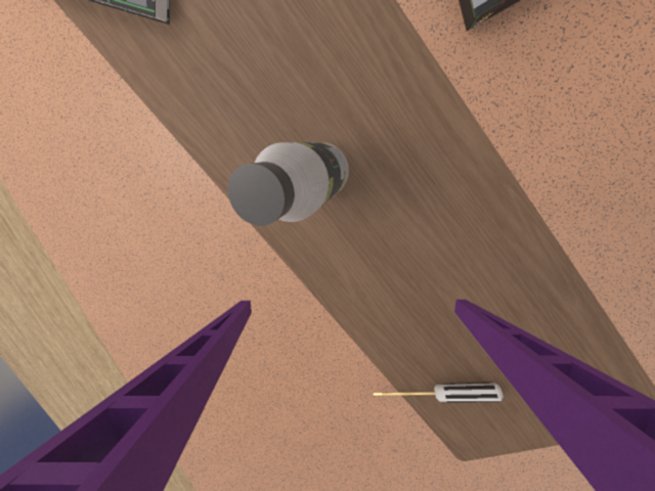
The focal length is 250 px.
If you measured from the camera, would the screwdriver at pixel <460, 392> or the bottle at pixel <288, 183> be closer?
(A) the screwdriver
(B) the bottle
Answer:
(B)
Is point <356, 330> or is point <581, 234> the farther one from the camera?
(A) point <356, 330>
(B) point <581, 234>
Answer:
(A)
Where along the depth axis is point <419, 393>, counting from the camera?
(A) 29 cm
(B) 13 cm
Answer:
(A)
